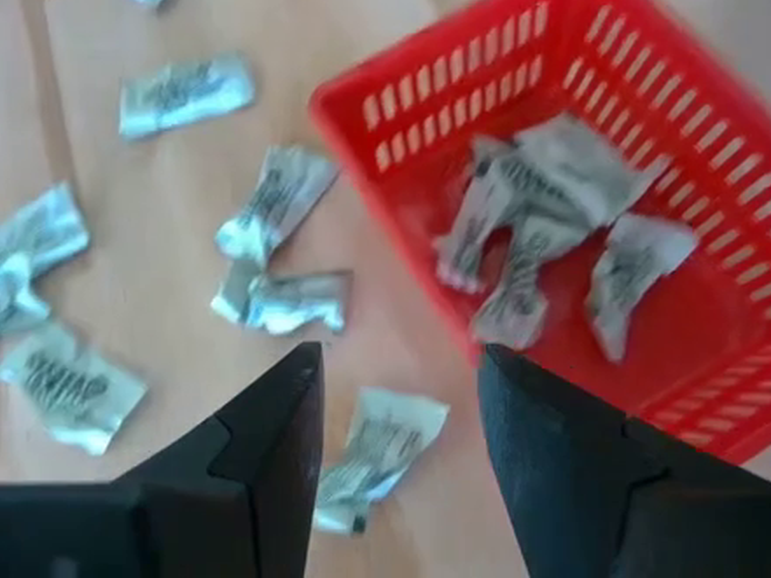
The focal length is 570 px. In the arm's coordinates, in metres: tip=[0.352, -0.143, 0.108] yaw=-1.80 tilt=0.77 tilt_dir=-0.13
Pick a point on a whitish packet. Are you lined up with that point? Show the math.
Whitish packet: at (651, 245)
Going straight down, the gripper lands at: (408, 432)
Error right in the picture ≈ 0.085 m
Error up in the picture ≈ 0.056 m
Picture right, in the arm's axes = (cos(yaw), sin(yaw)) = (cos(-1.80), sin(-1.80)) = (-0.227, -0.974)
Picture up, in the arm's axes = (-sin(yaw), cos(yaw)) = (0.974, -0.227)
Move = error right × picture right + error up × picture up = 0.085 × (-0.227, -0.974) + 0.056 × (0.974, -0.227) = (0.035, -0.096) m
New position = tip + move = (0.352, -0.143) + (0.035, -0.096) = (0.387, -0.239) m
Distance to move = √(0.035² + (-0.096)²) = 0.102 m
Lined up (within 0.02 m)? 0.102 ≥ 0.02, so no
